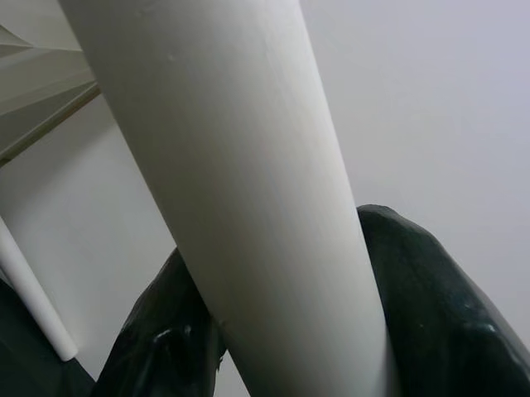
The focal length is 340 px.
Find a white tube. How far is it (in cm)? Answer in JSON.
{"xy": [296, 260], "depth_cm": 5.6}
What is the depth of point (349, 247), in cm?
6.1
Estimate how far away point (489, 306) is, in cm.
5.6
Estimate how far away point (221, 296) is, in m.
0.06
